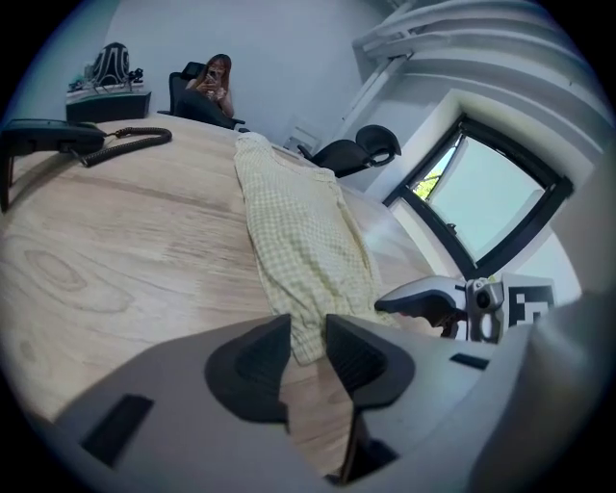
Input: How far is the point at <265, 130> from me, looking through this camera?
Output: 51.8 inches
Input: Could you estimate how far the point at <308, 135> is from the camera?
Output: 57.1 inches
Input: I need to know: is the point at <188, 195> nearer the camera than the point at <386, 258> is? (Y/N)
Output: Y
